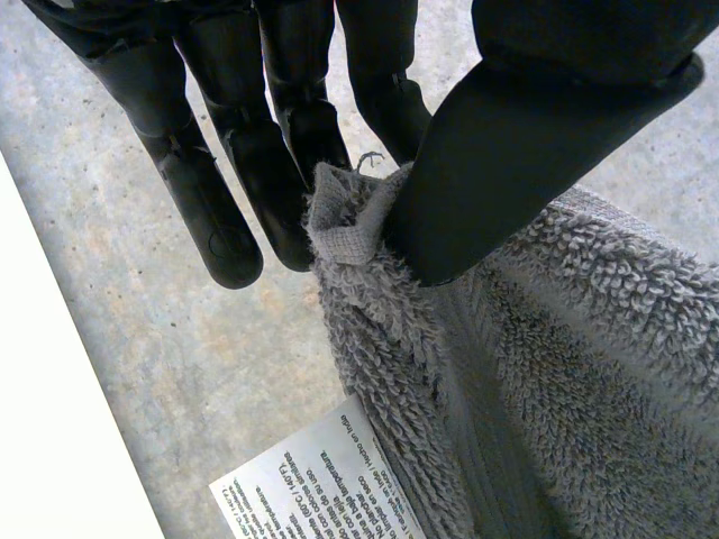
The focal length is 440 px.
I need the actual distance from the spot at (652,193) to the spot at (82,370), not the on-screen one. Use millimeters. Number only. 888
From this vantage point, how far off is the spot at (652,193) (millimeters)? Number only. 690
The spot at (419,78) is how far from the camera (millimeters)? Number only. 722
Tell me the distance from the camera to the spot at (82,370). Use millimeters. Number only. 605
